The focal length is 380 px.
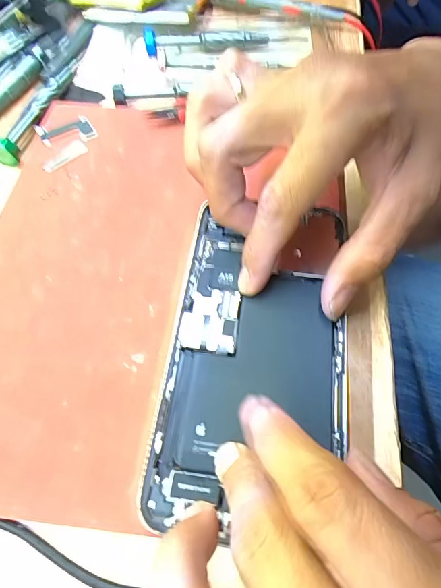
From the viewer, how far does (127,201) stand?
0.732 feet

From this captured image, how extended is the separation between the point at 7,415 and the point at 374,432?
159 mm

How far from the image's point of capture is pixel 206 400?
0.161m

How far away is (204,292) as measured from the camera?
184 mm

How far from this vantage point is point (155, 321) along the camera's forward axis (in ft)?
0.607

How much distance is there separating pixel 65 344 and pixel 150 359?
0.041m

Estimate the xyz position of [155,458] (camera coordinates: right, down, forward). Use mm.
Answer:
(-26, 65, 152)

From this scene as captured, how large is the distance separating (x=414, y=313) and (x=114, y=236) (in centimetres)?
26.3

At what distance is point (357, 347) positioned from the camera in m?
0.186

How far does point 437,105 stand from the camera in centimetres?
15.2

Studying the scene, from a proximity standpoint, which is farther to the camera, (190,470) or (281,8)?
(281,8)

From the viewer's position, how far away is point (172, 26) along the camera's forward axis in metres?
0.305

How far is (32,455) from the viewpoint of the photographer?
0.513 feet

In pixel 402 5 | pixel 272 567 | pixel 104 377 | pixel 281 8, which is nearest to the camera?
pixel 272 567

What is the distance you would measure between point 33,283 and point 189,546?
0.487ft

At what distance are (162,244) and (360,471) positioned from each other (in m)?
0.140

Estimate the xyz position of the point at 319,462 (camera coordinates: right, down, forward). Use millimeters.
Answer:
(26, 44, 101)

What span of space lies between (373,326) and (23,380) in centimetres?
16.8

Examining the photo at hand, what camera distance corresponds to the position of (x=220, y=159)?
0.503 ft

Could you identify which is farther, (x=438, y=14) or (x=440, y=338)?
(x=438, y=14)

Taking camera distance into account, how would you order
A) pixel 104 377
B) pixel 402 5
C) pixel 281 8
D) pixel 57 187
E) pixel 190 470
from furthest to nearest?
pixel 402 5
pixel 281 8
pixel 57 187
pixel 104 377
pixel 190 470

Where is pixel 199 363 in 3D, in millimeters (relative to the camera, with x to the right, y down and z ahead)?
(-9, 30, 169)

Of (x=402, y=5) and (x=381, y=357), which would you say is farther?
(x=402, y=5)
